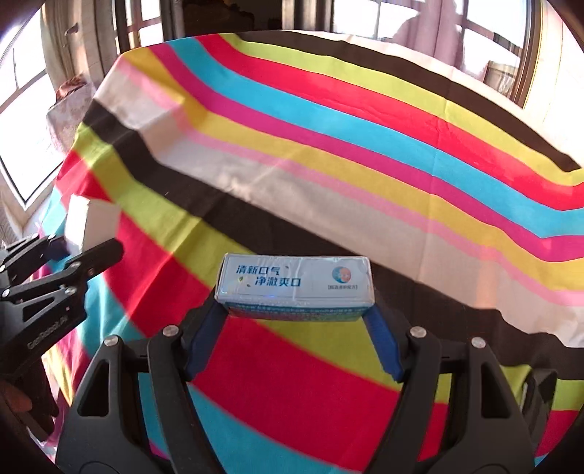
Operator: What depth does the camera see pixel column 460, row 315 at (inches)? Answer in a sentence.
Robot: From the lens, pixel column 460, row 315 is about 5.5 in away.
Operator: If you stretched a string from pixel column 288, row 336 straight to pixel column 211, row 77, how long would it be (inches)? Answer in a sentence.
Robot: The vector from pixel column 288, row 336 to pixel column 211, row 77 has a length of 16.6 in.
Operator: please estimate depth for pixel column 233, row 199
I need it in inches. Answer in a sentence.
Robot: The distance between the lens and pixel column 233, row 199 is 8.6 in.
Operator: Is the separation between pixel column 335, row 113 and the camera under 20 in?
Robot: Yes.
